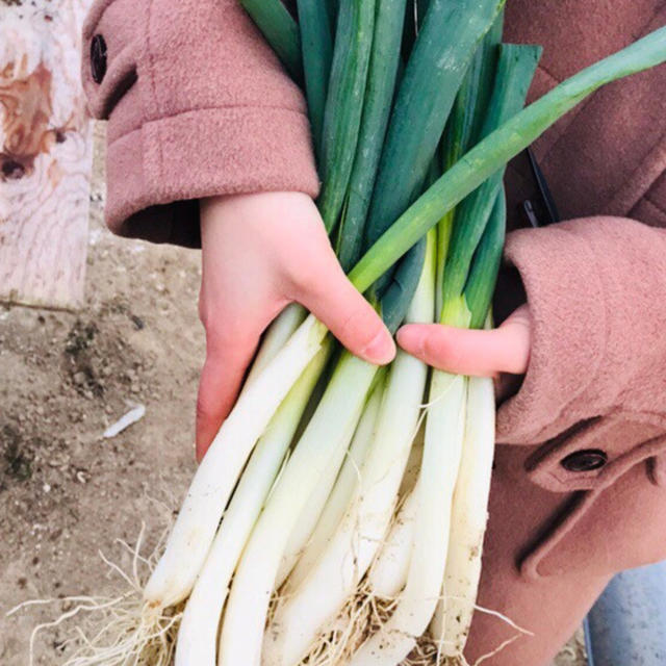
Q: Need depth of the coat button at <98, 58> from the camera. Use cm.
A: About 73.2 cm.
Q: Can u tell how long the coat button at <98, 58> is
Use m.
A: around 0.025 m
